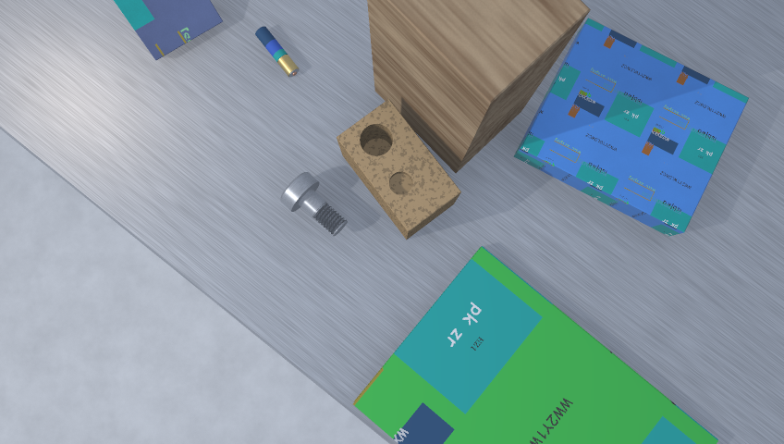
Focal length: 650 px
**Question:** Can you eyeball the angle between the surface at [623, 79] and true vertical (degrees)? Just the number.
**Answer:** 90

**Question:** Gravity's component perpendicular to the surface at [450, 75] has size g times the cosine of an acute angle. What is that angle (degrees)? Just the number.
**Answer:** 90

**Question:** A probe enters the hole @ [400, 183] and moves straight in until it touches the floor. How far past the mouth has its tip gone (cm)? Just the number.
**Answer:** 0.6

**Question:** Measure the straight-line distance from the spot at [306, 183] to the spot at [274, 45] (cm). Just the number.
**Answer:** 11.7

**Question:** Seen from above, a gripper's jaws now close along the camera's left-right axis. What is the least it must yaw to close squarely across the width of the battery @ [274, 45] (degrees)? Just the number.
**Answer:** 37

